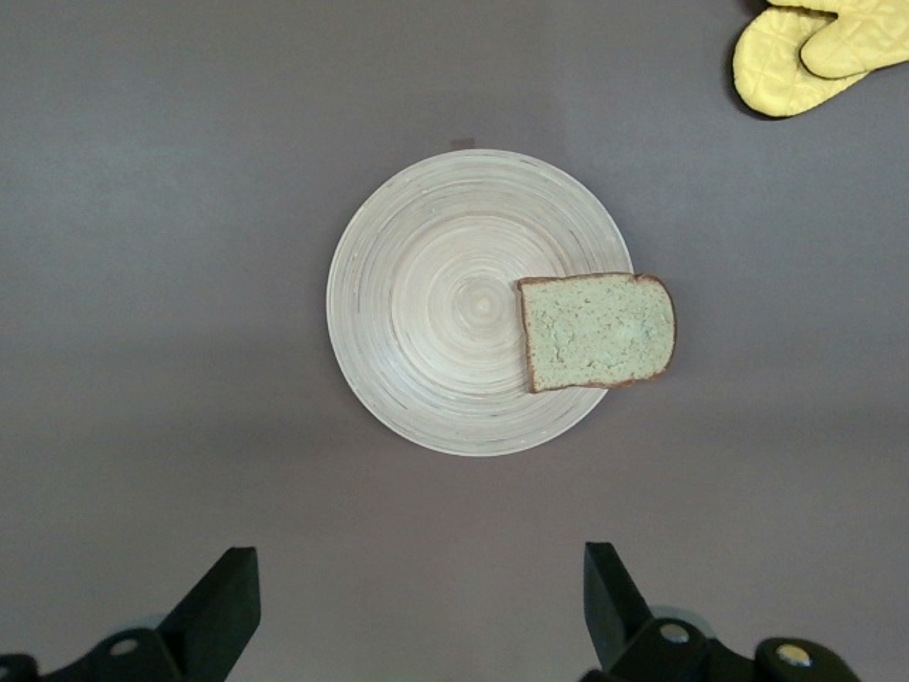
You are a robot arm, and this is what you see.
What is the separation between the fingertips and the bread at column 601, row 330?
39.7 cm

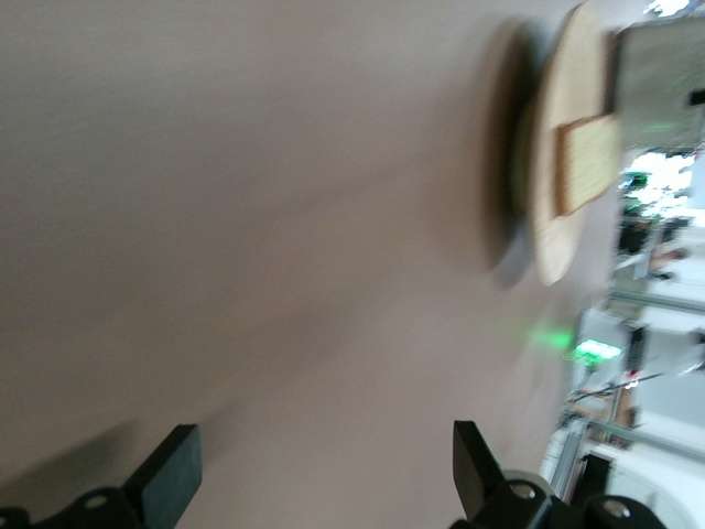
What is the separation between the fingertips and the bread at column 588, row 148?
43.6 cm

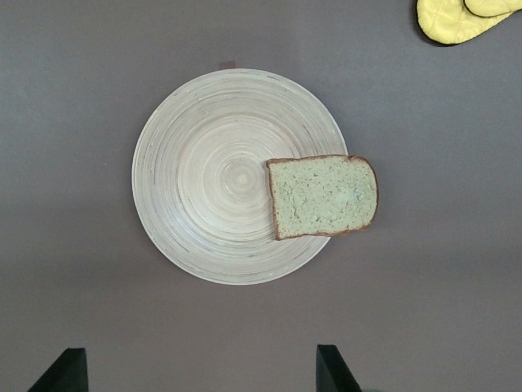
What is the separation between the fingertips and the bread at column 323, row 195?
39.5 cm

